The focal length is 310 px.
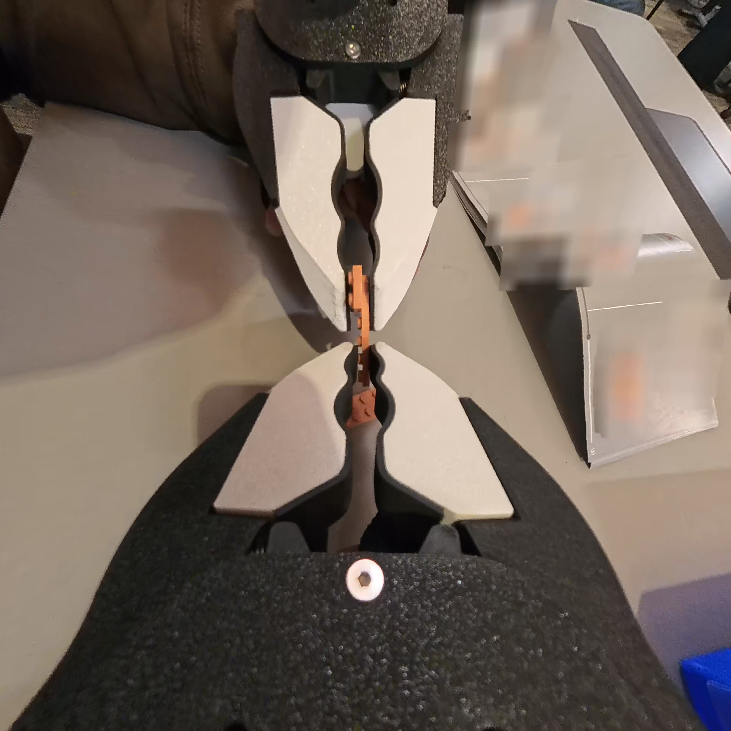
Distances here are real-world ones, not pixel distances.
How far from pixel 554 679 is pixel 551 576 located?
0.016 meters

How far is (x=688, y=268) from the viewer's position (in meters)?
0.214

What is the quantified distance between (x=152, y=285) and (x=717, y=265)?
1.614 ft

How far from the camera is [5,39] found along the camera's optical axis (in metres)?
0.186

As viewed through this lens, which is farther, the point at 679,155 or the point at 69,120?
the point at 679,155

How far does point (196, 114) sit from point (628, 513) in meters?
0.384

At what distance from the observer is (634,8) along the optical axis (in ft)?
4.606

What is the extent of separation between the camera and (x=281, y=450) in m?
0.077

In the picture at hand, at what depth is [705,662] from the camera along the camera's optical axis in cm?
15.8

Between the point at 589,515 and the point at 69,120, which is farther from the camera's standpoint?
the point at 69,120

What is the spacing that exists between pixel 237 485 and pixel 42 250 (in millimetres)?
208

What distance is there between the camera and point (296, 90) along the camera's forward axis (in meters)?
0.119

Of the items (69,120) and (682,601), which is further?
(69,120)

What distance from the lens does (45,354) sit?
6.11 inches

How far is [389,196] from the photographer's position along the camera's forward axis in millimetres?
124

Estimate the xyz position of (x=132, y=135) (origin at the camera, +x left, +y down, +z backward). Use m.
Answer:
(0.163, -0.161, -0.215)

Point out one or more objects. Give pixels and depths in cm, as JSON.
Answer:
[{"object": "plates", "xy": [361, 305], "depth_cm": 11.9}, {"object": "small orange studded brick", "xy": [362, 411], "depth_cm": 17.6}]

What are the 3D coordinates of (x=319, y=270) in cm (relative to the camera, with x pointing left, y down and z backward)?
(1.9, -3.8, -12.4)
